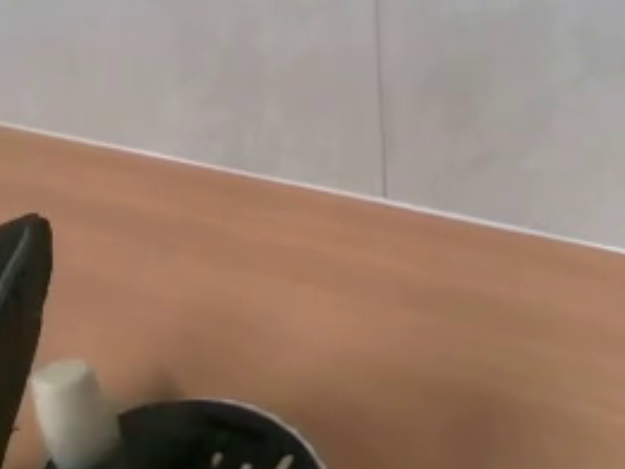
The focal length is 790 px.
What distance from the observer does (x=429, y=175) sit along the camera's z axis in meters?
0.78

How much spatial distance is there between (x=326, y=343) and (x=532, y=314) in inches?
7.14

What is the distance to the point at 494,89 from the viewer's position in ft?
2.25

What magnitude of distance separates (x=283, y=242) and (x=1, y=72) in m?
0.46

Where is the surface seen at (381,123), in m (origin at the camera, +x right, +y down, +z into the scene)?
(0.066, -0.107, 0.763)

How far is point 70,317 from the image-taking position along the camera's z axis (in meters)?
0.76

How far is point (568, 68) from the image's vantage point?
25.37 inches

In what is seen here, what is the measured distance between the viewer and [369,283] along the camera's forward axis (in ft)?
2.44

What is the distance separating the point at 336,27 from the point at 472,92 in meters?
0.14

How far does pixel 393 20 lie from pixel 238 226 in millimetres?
285

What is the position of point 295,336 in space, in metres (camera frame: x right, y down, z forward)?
(-0.016, 0.092, 0.695)

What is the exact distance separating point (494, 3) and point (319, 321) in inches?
12.20

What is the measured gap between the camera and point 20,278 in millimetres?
113

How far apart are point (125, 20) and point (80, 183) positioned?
0.756ft

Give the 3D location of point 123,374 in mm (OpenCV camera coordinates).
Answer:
(-167, 124, 677)

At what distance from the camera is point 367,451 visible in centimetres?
58.1

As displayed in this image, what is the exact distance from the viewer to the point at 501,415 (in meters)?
0.59

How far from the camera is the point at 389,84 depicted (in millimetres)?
733
